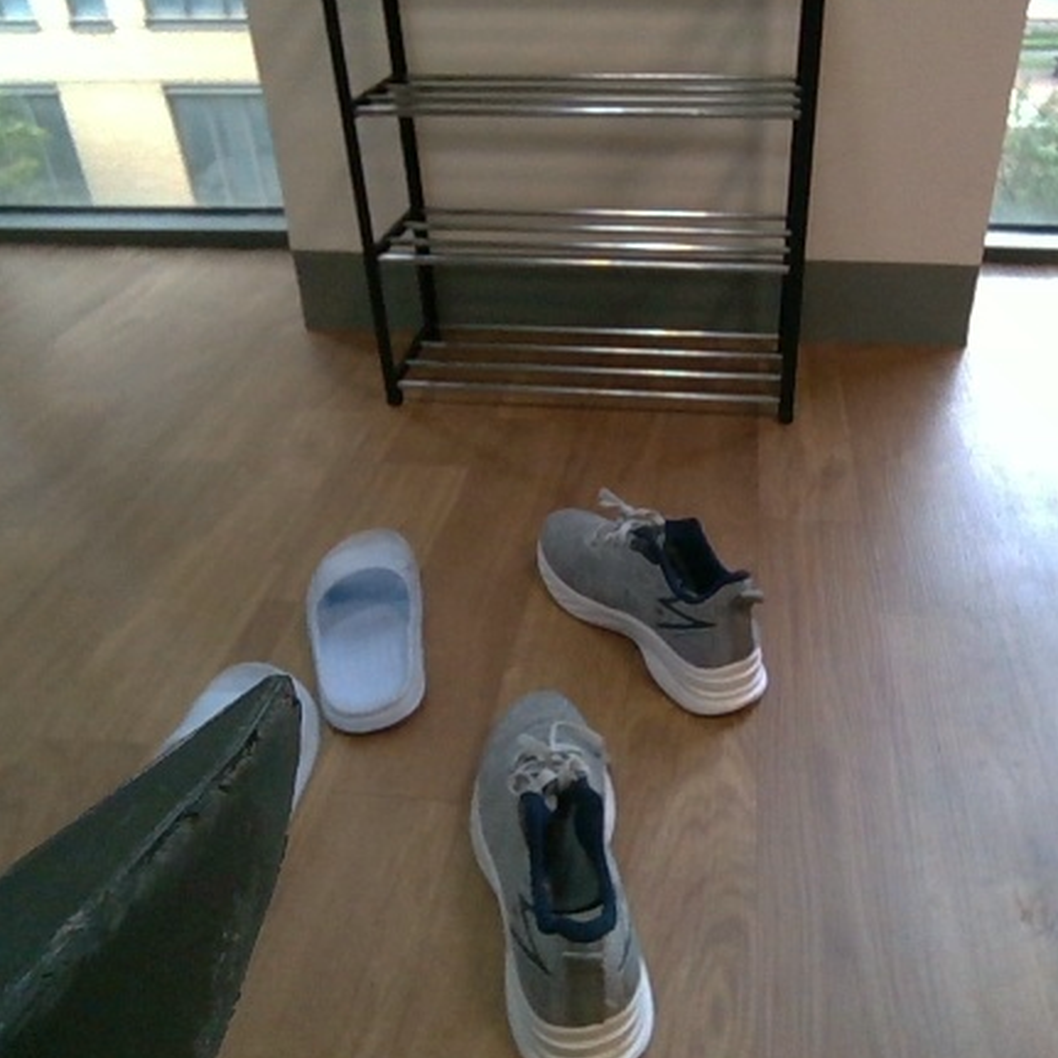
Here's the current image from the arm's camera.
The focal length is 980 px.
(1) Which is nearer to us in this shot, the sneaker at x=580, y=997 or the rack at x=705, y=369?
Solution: sneaker
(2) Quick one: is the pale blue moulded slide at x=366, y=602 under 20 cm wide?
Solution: yes
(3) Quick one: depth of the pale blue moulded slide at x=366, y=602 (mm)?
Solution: 853
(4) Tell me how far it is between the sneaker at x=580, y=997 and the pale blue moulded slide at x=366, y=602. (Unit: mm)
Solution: 420
